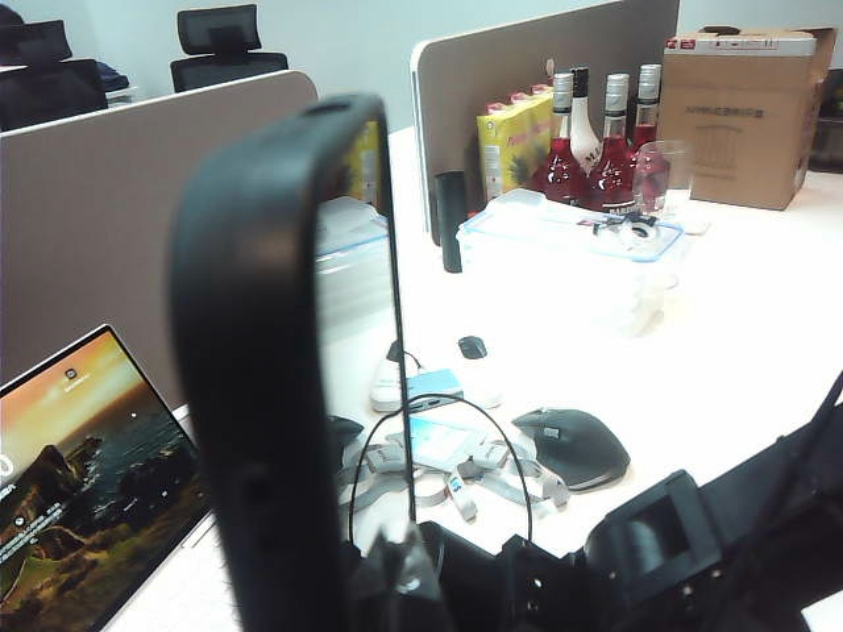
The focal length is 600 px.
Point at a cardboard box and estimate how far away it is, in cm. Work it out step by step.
Position in the image: (739, 92)
Endpoints: (733, 203), (751, 32)
Size in the image = √((751 − 733)² + (203 − 32)²) = 172 px
True size ≈ 29.5 cm
Depth = focal length × true size / size in the image = 600 × 29.5 / 172 = 102.9 cm
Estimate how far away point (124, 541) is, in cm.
49.8
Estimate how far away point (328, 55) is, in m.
3.05
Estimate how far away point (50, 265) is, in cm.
54.5
